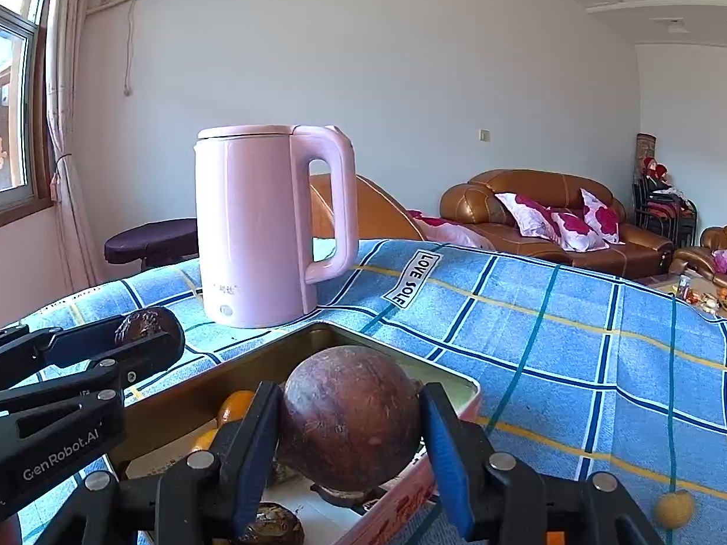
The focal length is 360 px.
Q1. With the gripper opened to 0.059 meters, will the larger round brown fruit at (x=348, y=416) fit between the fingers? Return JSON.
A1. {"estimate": true}

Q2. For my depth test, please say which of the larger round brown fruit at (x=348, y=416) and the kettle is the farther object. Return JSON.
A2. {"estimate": "kettle"}

